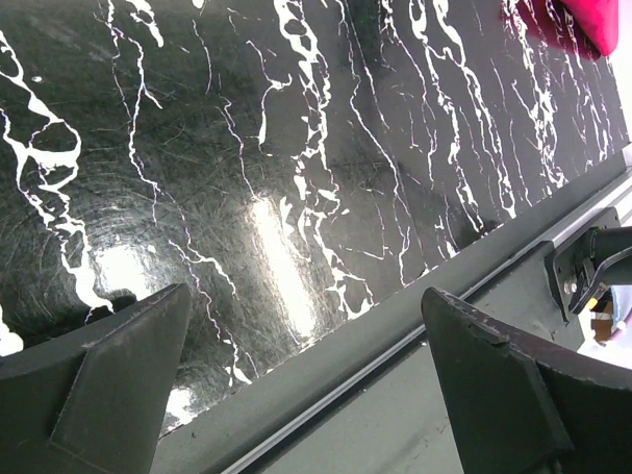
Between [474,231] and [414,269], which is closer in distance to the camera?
[414,269]

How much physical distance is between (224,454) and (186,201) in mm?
133

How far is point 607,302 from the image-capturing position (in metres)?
0.48

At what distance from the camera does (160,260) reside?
7.38 inches

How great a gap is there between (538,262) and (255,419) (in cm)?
31.7

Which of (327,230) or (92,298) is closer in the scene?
(92,298)

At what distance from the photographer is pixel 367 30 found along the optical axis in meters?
0.29

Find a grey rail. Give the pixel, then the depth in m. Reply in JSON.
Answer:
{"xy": [307, 416], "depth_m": 0.236}

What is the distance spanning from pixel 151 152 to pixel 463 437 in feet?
0.56

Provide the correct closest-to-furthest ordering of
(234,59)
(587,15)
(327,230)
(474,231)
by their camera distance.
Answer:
(234,59) → (327,230) → (474,231) → (587,15)

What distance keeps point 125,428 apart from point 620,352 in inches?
22.66

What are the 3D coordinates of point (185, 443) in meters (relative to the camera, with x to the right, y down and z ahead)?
(-0.065, 0.102, 0.197)

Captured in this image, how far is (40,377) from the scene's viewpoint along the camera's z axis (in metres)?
0.07

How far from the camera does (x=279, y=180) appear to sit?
23.2 cm

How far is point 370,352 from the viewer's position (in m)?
0.28

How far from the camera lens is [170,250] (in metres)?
0.19

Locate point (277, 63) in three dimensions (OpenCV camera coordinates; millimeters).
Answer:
(-23, -102, 240)

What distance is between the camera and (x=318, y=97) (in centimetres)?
25.6
